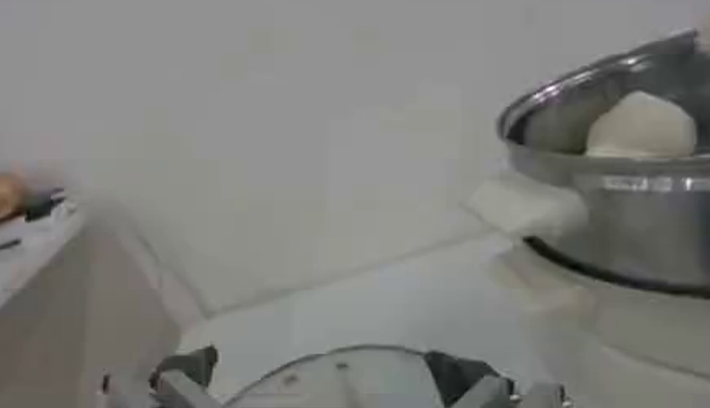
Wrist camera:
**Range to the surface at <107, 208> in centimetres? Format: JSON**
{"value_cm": 69.5}

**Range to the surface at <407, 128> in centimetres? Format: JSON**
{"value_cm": 69.2}

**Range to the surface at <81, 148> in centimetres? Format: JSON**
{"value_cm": 67.3}

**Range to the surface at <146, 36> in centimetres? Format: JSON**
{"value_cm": 64.3}

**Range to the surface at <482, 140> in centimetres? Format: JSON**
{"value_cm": 70.2}

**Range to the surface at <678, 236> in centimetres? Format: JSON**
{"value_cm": 27.7}

